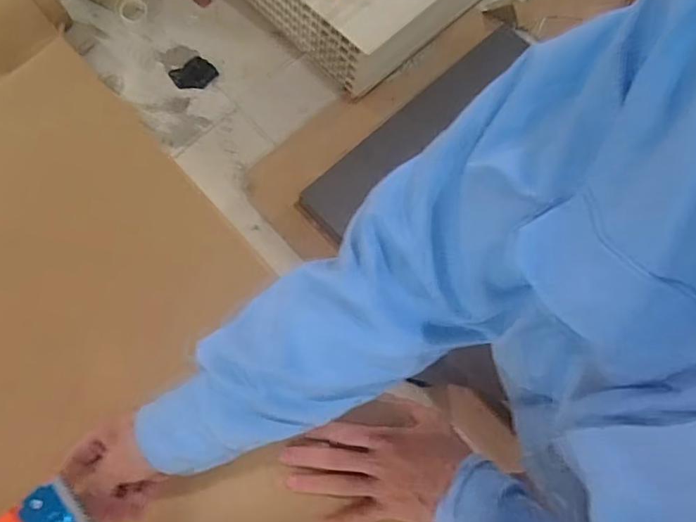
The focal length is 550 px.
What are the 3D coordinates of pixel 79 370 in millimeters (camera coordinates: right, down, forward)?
(-339, 138, 671)

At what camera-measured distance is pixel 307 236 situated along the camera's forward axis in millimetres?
1468

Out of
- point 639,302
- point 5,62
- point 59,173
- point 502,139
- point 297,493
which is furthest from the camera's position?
point 5,62

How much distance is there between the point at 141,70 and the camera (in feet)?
5.114

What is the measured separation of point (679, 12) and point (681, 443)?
0.643 ft

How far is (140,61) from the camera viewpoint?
156.3cm

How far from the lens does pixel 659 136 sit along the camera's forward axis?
26.5 centimetres

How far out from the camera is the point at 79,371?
0.670 meters

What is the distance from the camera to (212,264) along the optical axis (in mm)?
704

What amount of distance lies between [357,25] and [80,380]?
44.50 inches

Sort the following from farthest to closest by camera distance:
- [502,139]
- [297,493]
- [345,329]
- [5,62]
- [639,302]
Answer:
[5,62] → [297,493] → [345,329] → [502,139] → [639,302]

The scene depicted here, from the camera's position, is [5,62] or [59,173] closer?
[59,173]

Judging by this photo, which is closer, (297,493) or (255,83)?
(297,493)

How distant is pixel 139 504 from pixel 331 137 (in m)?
1.264

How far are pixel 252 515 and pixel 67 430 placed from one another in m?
0.274

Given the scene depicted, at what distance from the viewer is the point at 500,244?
362 mm

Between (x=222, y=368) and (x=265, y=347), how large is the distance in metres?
0.040

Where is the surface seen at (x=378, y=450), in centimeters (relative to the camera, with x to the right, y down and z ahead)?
(2.5, 17.7, 55.0)

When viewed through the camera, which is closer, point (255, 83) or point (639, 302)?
point (639, 302)

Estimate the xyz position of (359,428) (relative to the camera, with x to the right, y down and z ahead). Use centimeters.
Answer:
(0.7, 16.3, 56.7)

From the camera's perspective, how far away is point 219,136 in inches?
60.74

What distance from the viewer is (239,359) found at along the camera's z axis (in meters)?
0.434

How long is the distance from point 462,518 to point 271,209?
1.119m
